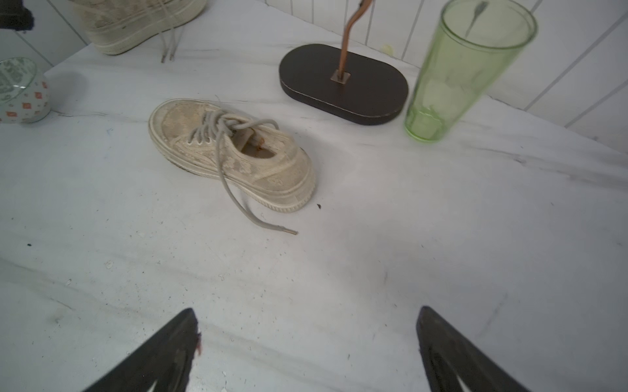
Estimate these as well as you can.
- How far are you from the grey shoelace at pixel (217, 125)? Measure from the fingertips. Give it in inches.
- Roughly 9.0 inches.
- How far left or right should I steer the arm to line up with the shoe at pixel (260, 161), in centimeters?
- That's 5.0 centimeters left.
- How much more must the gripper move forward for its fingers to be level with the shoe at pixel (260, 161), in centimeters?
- Still 16.2 centimeters.
